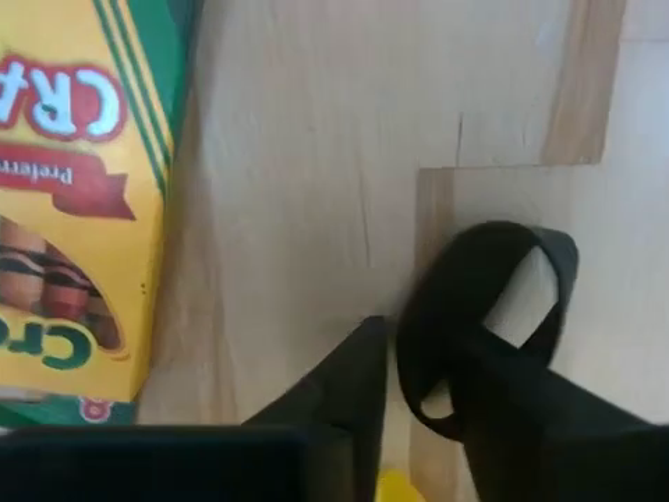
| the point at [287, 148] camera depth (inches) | 3.7 |
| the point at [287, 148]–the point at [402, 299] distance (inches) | 1.7 |
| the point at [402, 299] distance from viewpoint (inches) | 4.2 |
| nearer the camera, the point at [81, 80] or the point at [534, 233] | point at [81, 80] |
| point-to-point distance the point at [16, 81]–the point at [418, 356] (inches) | 3.7 |
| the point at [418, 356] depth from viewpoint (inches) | 4.1 |
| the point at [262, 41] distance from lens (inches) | 3.4 |
